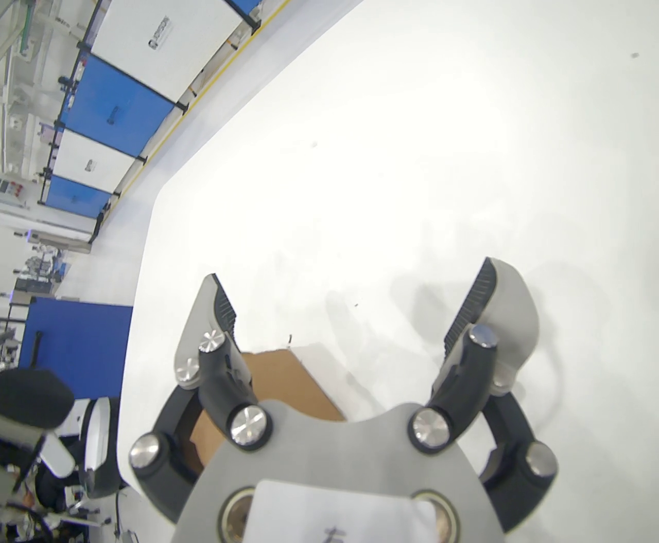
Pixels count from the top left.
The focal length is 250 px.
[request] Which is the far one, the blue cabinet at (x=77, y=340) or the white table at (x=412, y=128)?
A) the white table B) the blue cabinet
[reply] B
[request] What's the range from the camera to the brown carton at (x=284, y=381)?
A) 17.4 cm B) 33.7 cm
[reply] A
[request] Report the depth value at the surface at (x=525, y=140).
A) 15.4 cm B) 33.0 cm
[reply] A
